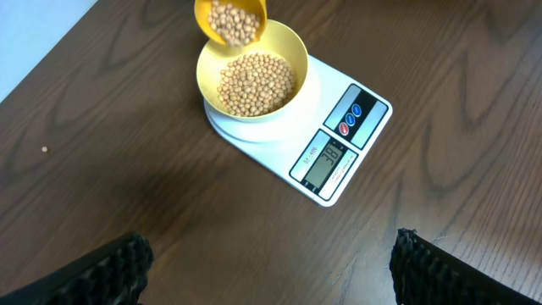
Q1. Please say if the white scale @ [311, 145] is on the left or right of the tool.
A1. right

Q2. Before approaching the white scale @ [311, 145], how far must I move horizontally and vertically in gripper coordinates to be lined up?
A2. right 4.4 centimetres and down 6.0 centimetres

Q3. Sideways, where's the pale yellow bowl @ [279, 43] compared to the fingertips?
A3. right 0.8 centimetres

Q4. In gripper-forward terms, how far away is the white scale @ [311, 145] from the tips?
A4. approximately 22.0 centimetres

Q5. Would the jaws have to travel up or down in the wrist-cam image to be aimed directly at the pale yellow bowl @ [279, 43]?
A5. up

